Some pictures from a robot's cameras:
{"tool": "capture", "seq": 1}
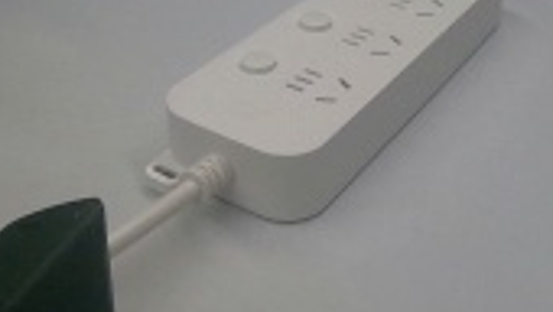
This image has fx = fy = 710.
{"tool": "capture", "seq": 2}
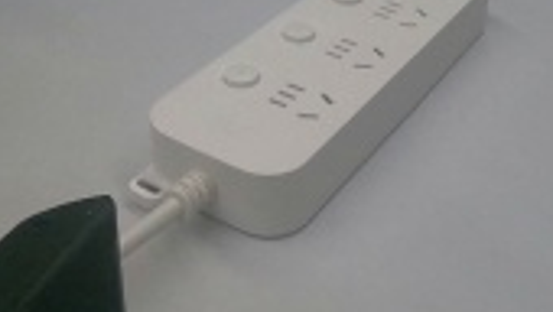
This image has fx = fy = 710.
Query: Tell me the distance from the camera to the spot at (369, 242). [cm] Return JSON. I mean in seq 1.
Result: {"result_cm": 25.3}
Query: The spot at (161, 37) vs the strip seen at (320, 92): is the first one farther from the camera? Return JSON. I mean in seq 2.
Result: {"result": true}
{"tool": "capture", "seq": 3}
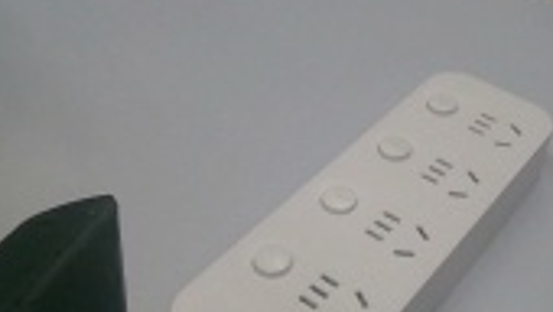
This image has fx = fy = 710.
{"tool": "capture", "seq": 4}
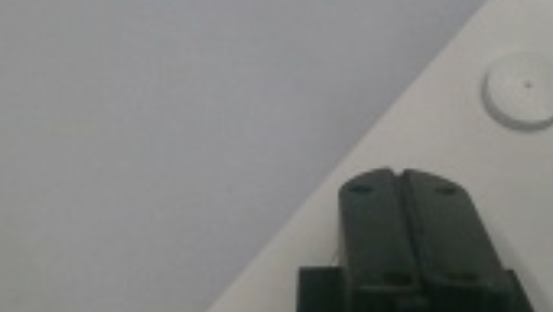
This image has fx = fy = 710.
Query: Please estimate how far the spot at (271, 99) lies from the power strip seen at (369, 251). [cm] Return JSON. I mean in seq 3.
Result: {"result_cm": 14.7}
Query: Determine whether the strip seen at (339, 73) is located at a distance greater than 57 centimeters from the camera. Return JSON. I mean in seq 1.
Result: {"result": false}
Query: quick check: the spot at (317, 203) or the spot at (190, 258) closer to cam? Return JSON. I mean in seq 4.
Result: {"result": "spot at (317, 203)"}
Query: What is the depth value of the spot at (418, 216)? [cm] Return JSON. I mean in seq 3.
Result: {"result_cm": 28.6}
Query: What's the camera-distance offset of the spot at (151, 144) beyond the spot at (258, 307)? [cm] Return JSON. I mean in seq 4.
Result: {"result_cm": 5.0}
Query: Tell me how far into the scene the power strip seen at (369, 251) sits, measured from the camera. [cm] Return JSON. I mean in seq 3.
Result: {"result_cm": 27.2}
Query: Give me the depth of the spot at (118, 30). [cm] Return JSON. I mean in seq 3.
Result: {"result_cm": 44.3}
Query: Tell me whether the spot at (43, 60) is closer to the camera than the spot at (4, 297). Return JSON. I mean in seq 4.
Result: {"result": false}
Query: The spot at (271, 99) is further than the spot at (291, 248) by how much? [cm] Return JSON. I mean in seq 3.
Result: {"result_cm": 12.4}
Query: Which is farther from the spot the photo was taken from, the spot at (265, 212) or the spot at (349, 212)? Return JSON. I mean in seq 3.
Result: {"result": "spot at (265, 212)"}
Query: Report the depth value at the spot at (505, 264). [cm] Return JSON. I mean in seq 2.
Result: {"result_cm": 25.5}
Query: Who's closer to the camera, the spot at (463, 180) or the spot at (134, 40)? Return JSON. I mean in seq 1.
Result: {"result": "spot at (463, 180)"}
